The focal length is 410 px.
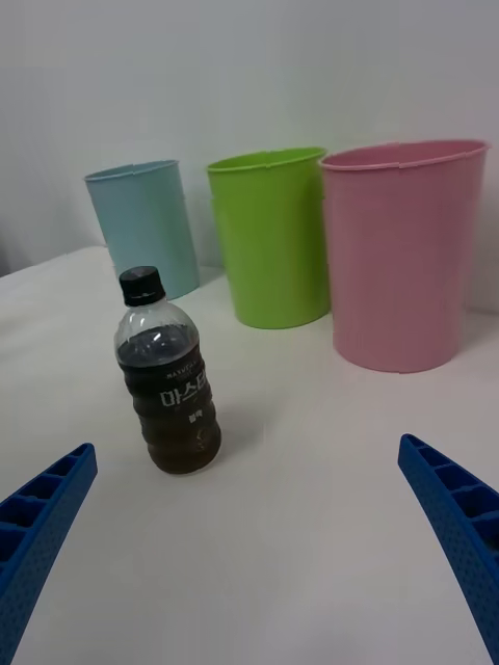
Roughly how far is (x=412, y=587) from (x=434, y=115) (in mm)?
495

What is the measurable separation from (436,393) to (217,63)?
1.935 ft

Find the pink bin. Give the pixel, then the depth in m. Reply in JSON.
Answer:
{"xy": [399, 255], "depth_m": 0.395}

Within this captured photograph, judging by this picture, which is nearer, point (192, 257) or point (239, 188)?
point (239, 188)

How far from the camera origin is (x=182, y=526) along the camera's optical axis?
1.054 ft

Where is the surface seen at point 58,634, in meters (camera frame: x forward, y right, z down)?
(0.262, -0.121, 0.194)

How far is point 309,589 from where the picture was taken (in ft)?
0.87

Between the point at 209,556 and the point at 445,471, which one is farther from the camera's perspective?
the point at 209,556

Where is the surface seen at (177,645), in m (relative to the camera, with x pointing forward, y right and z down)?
(0.246, -0.041, 0.190)

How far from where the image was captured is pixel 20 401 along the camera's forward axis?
0.51 m

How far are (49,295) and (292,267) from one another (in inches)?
22.14

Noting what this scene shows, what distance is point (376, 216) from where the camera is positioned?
38.2cm

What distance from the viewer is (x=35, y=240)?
4.684 ft

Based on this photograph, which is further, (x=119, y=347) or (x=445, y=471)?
(x=119, y=347)

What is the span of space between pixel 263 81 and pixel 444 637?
0.67 metres

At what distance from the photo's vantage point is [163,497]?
13.74 inches

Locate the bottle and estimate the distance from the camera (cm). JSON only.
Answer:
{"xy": [169, 374], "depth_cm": 31.5}

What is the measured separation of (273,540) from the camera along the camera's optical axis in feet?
0.98

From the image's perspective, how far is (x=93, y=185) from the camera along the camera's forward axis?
0.65 m
